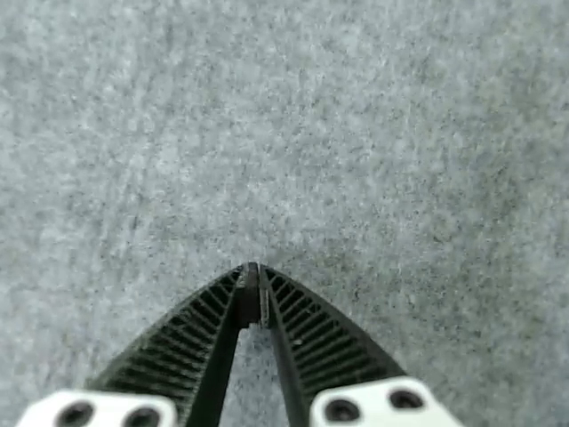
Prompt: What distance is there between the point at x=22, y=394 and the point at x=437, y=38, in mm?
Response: around 184 millimeters

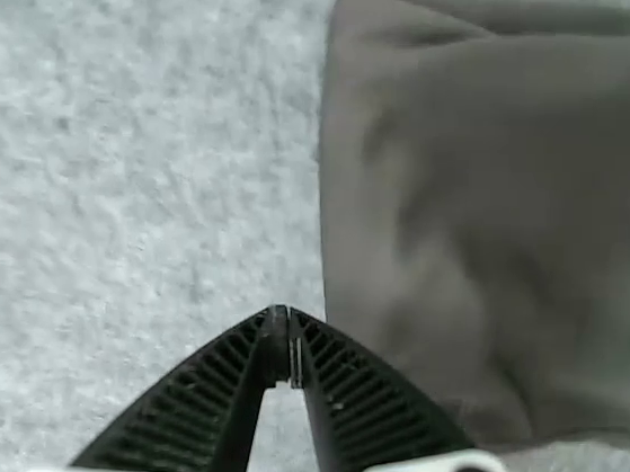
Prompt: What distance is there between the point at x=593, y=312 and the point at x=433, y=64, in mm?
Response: around 105 millimeters

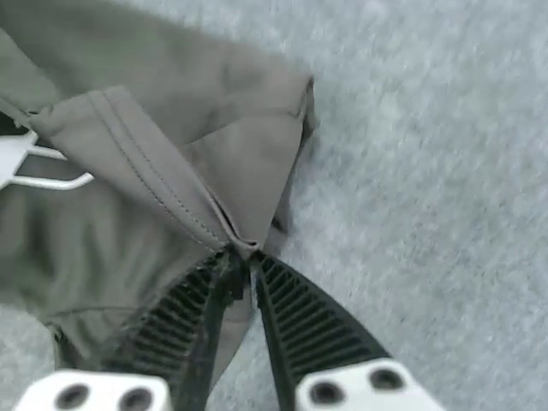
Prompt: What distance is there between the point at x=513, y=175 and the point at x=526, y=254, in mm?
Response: around 66 millimeters

